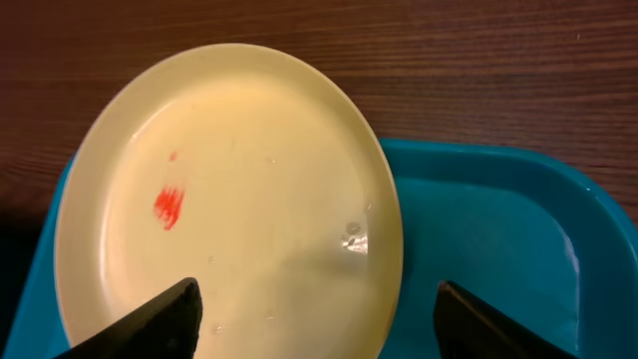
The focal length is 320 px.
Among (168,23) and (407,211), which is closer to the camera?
(407,211)

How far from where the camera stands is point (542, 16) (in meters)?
0.163

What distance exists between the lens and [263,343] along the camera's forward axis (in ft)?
0.495

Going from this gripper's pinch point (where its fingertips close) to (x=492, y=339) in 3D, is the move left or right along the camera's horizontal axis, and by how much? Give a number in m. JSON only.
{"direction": "right", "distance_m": 0.036}

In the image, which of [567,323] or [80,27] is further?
[80,27]

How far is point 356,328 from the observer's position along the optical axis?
0.132m

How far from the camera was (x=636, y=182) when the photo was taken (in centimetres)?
13.4

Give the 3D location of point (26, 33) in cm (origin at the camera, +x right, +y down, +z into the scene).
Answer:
(-26.9, -13.5, 29.8)

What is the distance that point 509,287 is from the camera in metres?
0.136

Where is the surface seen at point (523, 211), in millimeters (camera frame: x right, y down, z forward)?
(91, 15, 140)

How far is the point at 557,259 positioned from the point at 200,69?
189 mm

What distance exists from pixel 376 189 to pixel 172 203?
0.115 m

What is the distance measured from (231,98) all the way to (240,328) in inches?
4.64

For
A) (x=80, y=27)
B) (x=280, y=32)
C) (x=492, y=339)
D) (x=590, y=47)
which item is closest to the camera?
(x=492, y=339)

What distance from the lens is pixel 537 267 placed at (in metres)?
0.134

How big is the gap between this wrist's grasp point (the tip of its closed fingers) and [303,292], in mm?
56

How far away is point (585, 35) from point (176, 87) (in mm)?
209

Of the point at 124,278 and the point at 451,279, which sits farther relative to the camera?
the point at 124,278

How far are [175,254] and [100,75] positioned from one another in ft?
0.566

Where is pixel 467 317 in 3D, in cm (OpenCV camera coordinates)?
(3.5, 3.2, 7.5)

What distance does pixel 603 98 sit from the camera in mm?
146

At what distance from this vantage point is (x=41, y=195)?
0.786 ft

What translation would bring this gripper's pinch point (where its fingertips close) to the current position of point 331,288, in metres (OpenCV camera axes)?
(0.007, 0.014, 0.048)

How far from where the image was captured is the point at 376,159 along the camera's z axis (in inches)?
5.21

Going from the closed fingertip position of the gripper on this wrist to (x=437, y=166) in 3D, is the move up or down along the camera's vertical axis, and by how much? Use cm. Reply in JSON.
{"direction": "up", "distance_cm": 4.0}

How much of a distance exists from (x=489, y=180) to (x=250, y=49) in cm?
12.8

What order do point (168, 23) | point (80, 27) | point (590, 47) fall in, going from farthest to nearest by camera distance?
1. point (80, 27)
2. point (168, 23)
3. point (590, 47)
